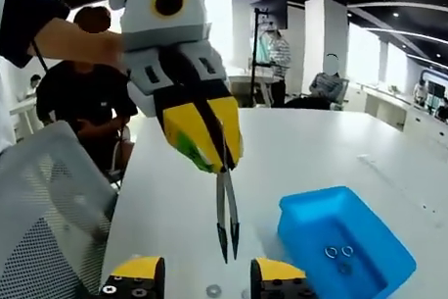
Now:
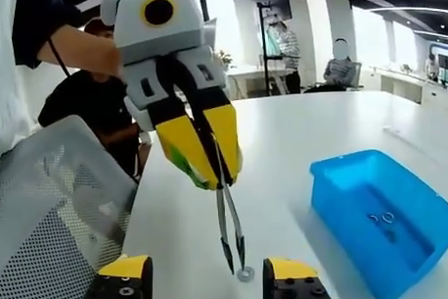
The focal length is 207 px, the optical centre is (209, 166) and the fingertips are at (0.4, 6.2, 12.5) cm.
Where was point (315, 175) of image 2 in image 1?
[283, 210]
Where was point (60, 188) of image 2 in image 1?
[46, 195]
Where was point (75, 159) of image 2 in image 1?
[59, 164]
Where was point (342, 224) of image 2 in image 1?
[303, 254]
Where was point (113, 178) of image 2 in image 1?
[94, 183]
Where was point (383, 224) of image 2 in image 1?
[342, 256]
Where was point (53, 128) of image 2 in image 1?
[39, 134]
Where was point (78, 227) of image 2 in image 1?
[63, 235]
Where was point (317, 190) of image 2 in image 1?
[283, 222]
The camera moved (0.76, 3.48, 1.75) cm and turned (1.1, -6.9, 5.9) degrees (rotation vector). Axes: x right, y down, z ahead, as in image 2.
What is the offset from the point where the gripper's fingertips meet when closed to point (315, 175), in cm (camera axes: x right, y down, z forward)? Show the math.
Same point in image 1: (283, 210)
Lens distortion: noticeable, but triangulation still works here
With the camera's turn undone = (283, 210) rotated by (-1.1, 6.9, -5.9) degrees = (318, 207)
Parallax in y = 207 - 175 = 32 px
Pixels from centre = 207 - 166 = 41 px
Depth = (focal length * move down - pixels from centre * move ahead) / parallax = (207 * 3.48 - 41 * 1.75) / 32 = (720.36 - 71.75) / 32 = 648.61 / 32 = 20.3 cm
Right of the camera ≈ 11.5 cm
Down from the camera ≈ 1.0 cm
Offset = (right, down, depth) - fingertips = (11.5, 1.0, 20.3) - (0.4, 6.2, 12.5) = (11.1, -5.2, 7.8) cm
Is that point where the fingertips would close? no
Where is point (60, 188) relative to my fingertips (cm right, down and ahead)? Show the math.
Same point in image 1: (46, 195)
Lens distortion: too large to triangulate
Depth by eye ≈ 20.8 cm
Right of the camera ≈ -18.6 cm
Down from the camera ≈ 2.8 cm
Offset = (right, down, depth) - fingertips = (-18.6, 2.8, 20.8) - (0.4, 6.2, 12.5) = (-19.0, -3.4, 8.3) cm
Is that point where the fingertips would close? no
